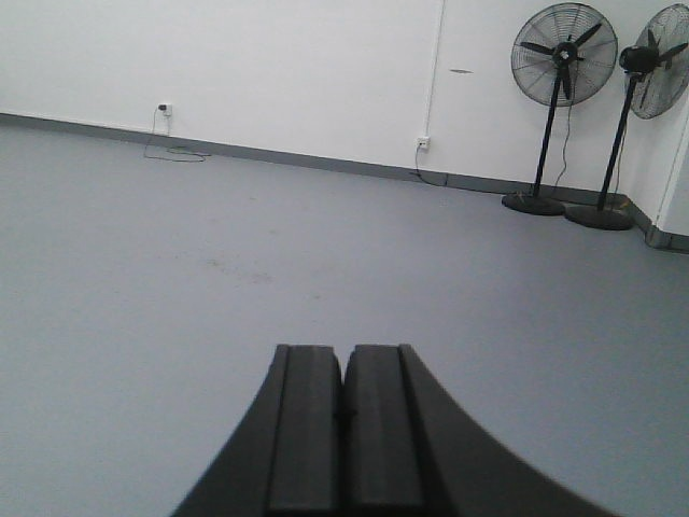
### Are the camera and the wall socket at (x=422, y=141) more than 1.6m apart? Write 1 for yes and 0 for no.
1

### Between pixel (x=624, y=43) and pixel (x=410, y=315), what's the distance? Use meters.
About 2.50m.

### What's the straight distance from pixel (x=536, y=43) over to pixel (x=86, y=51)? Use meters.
About 3.34m.

